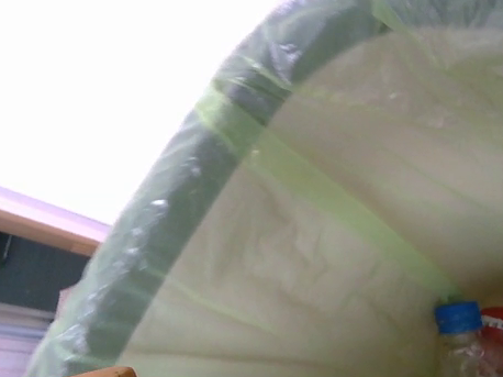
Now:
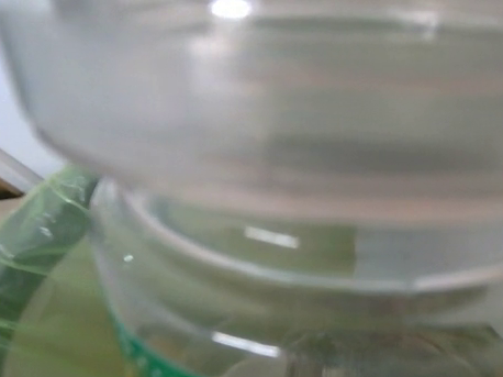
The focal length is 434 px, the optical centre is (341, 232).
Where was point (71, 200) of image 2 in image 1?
[74, 353]
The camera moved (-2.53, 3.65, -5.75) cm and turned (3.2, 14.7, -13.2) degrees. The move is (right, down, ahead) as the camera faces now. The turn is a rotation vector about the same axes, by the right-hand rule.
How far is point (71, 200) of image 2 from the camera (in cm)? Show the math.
In image 1: (74, 353)
Lens distortion: small
Corrected for the turn = (74, 353) rotated by (-3.2, -14.7, 13.2) degrees = (-151, 316)
Parallax in x = -151 − 71 = -222 px
Pixels from centre = -151 − 341 = -492 px
Depth = (focal length × move right − pixels from centre × move ahead) / parallax = (434 × (-2.53) − (-492) × (-5.75)) / (-222) = (-1098.02 − 2829) / (-222) = -3927.02 / (-222) = 17.7 cm
